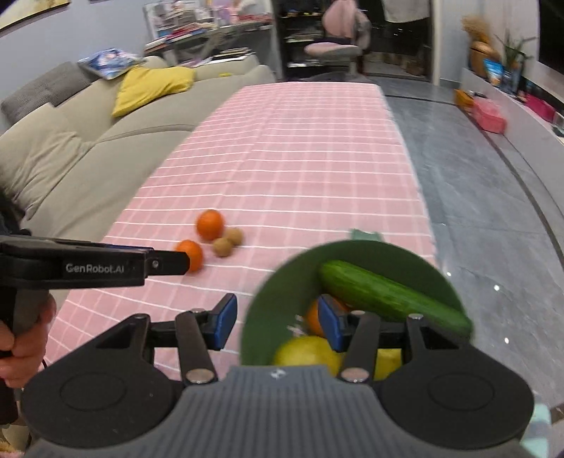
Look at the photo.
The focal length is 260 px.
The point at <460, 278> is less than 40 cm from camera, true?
Nope
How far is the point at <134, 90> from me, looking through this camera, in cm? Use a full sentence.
The point at <134, 90> appears at a camera distance of 110 cm.
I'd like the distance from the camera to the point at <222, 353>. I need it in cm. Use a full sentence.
The point at <222, 353> has a depth from the camera of 27 cm.
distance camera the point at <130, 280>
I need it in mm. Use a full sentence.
The point at <130, 280> sits 142 mm from the camera.
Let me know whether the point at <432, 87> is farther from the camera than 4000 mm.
Nope
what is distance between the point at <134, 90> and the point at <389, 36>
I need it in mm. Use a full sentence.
The actual distance between the point at <134, 90> and the point at <389, 36> is close to 3383 mm.
